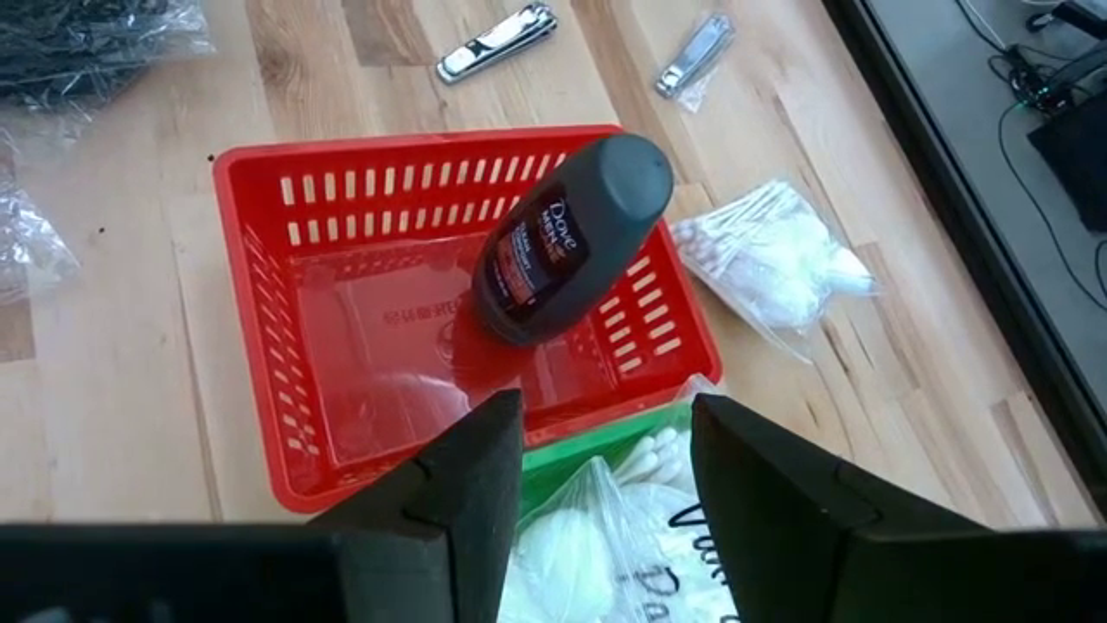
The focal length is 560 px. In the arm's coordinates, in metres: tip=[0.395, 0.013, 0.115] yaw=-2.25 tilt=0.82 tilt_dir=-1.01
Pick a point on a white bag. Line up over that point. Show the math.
White bag: at (597, 511)
Spot straight below the gripper: (474, 481)
Error right in the image ≈ 0.026 m
Error up in the image ≈ -0.013 m
Image right, in the arm's axes = (cos(yaw), sin(yaw)) = (cos(-2.25), sin(-2.25)) = (-0.628, -0.778)
Image up, in the arm's axes = (-sin(yaw), cos(yaw)) = (0.778, -0.628)
Move = error right · image right + error up · image up = 0.026 · (-0.628, -0.778) + (-0.013) · (0.778, -0.628) = (-0.026, -0.012) m
Target = tip + move = (0.395, 0.013) + (-0.026, -0.012) = (0.369, 0.001) m
Length of the move = √((-0.026)² + (-0.012)²) = 0.029 m
Lined up before moving (within 0.02 m)? 0.029 ≥ 0.02, so no
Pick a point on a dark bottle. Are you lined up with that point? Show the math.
Dark bottle: at (563, 243)
Spot straight below the gripper: (474, 481)
Error right in the image ≈ 0.005 m
Error up in the image ≈ 0.061 m
Image right, in the arm's axes = (cos(yaw), sin(yaw)) = (cos(-2.25), sin(-2.25)) = (-0.628, -0.778)
Image up, in the arm's axes = (-sin(yaw), cos(yaw)) = (0.778, -0.628)
Move = error right · image right + error up · image up = 0.005 · (-0.628, -0.778) + 0.061 · (0.778, -0.628) = (0.044, -0.042) m
Target = tip + move = (0.395, 0.013) + (0.044, -0.042) = (0.439, -0.029) m
Length of the move = √(0.044² + (-0.042)²) = 0.061 m
Lined up (within 0.02 m)? 0.061 ≥ 0.02, so no
